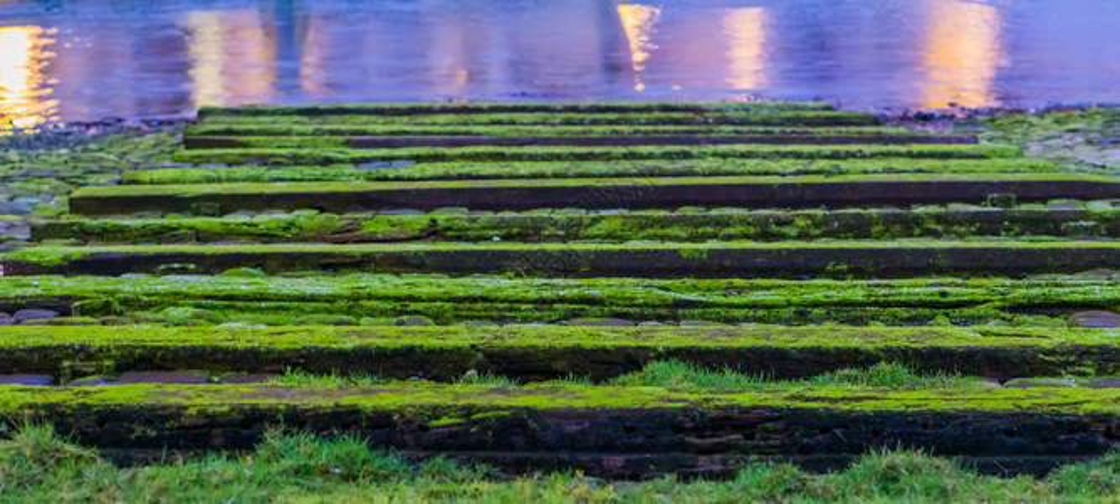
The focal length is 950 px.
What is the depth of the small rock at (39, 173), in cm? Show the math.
Endpoints: (13, 173), (58, 173)
Real size ~ 36.8 cm
Size in the image = 58 - 13 = 45 px
Distance from the camera = focal length * real size / size in the image = 950 * 36.8 / 45 = 776.9 cm
